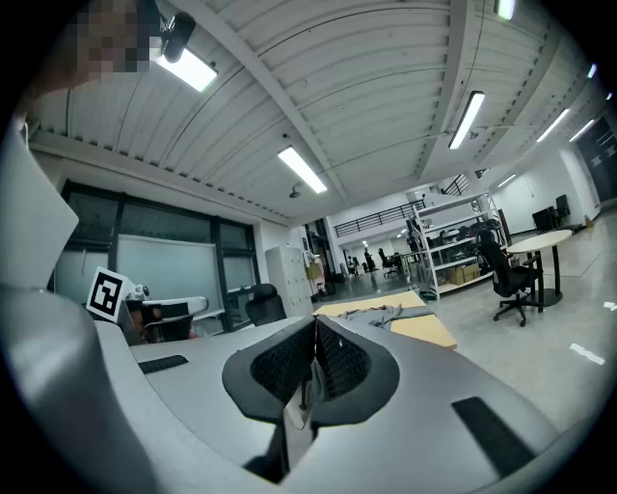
How far apart are the spot at pixel column 206, row 195 and the spot at pixel column 295, row 255 in real space, point to point? Answer in feet.

roughly 7.3ft

camera to the spot at pixel column 269, row 166 distance pls
Answer in feet.

Approximately 6.8ft.

Determine the distance from the spot at pixel column 220, row 233 to the spot at pixel column 269, row 166. Answer in feet.

About 5.2ft apart.

Estimate the true distance between the spot at pixel column 216, row 161 and the spot at pixel column 413, row 150. Answer in feet.

approx 10.9ft

The spot at pixel column 295, row 255 and the spot at pixel column 206, row 195: which of them is farther from the lens?

The spot at pixel column 295, row 255 is further.

